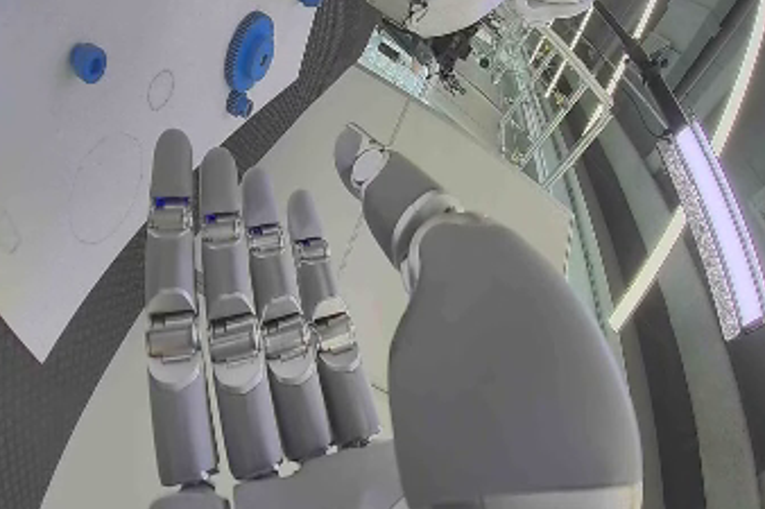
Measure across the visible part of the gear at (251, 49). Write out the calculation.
Actual span ≈ 6.3 cm
Opposite edges: (237, 92), (264, 13)
Span in the image = √((264 − 237)² + (92 − 13)²) = 83 px
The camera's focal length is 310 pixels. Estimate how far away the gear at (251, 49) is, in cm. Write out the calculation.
Distance = focal length × actual span ÷ span in the image = 310 × 6.3 ÷ 83 = 23.5 cm
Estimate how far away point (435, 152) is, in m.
1.434
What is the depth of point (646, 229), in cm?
193.7
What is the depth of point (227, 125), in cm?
28.5
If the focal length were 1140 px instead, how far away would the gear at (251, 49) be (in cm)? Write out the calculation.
Distance = focal length × actual span ÷ span in the image = 1140 × 6.3 ÷ 83 = 86.5 cm
